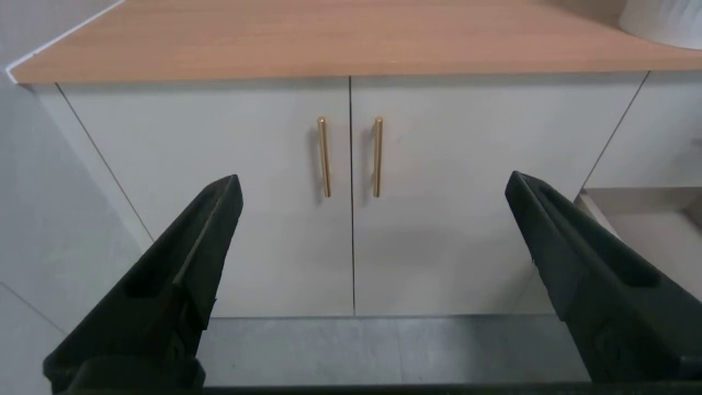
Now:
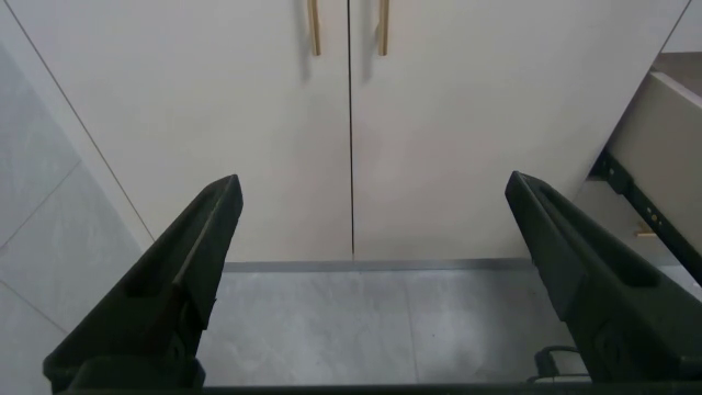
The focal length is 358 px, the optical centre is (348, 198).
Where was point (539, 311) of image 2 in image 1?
[509, 355]
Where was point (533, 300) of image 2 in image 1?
[505, 345]
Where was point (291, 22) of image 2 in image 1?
[309, 172]
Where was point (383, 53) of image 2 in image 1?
[376, 194]
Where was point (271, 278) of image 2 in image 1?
[285, 324]
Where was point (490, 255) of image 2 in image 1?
[468, 310]
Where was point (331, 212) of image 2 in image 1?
[337, 282]
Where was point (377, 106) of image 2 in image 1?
[373, 219]
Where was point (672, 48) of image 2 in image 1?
[593, 186]
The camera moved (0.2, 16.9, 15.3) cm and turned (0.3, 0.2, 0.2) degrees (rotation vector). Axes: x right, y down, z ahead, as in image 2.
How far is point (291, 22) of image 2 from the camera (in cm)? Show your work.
Same point in image 1: (309, 172)
Lens distortion: small
Without the rotation = (309, 172) rotated by (-0.3, -0.2, -0.2) degrees = (308, 174)
Shift in y = 174 − 22 = 152 px
Pixels from centre = 174 − 198 = -24 px
Depth = (focal length × move down − pixels from centre × move ahead) ÷ shift = (358 × 16.9 − (-24) × 15.3) ÷ 152 = (6050.2 − (-367.2)) ÷ 152 = 6417.4 ÷ 152 = 42.2 cm
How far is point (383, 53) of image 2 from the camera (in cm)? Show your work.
Same point in image 1: (376, 194)
Lens distortion: small
Without the rotation = (376, 194) rotated by (-0.3, -0.2, -0.2) degrees = (375, 196)
Shift in y = 196 − 53 = 143 px
Pixels from centre = 196 − 198 = -2 px
Depth = (focal length × move down − pixels from centre × move ahead) ÷ shift = (358 × 16.9 − (-2) × 15.3) ÷ 143 = (6050.2 − (-30.6)) ÷ 143 = 6080.8 ÷ 143 = 42.5 cm
